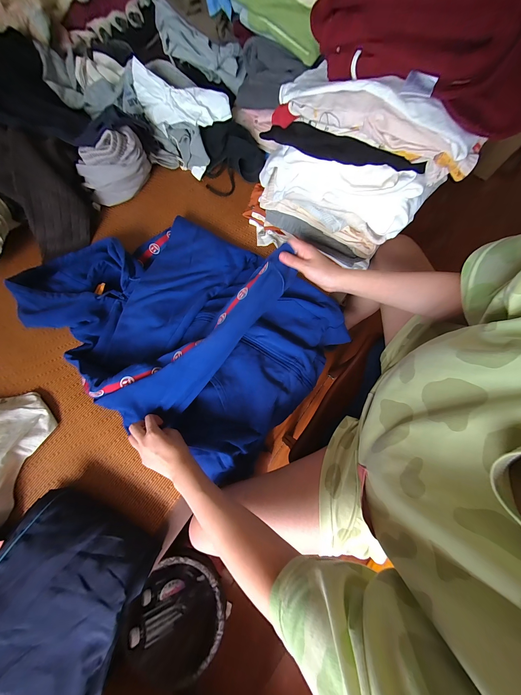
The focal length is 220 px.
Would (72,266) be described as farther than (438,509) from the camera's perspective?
Yes

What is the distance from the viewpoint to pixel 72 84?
2.512 feet

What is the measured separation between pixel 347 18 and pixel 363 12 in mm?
24

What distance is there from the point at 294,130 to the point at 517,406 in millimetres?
484

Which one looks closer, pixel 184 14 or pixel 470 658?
pixel 470 658

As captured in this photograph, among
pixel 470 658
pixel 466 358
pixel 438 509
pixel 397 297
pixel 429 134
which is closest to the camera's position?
pixel 470 658

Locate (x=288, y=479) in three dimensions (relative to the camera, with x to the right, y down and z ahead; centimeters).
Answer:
(5.2, 24.6, 41.5)

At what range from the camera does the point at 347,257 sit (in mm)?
546

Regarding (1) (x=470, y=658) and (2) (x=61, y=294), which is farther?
(2) (x=61, y=294)

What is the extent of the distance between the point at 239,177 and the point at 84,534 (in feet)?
3.205

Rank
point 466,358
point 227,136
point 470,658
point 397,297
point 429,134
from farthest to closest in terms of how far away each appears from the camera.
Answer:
point 227,136, point 397,297, point 429,134, point 466,358, point 470,658

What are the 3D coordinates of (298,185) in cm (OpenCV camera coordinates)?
(7.8, -33.0, 45.4)

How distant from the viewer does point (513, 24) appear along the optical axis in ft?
0.715

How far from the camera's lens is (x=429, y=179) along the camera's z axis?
331 millimetres

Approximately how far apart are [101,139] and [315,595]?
950 millimetres

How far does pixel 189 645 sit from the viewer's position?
1.927 ft

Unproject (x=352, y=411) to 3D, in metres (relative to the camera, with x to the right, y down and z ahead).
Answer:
(0.251, 0.175, 0.615)

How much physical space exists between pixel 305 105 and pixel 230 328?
378 millimetres

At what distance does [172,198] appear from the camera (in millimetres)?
704

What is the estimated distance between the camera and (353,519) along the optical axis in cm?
36.4

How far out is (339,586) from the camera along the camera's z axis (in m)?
0.212

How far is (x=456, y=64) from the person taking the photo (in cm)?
25.3
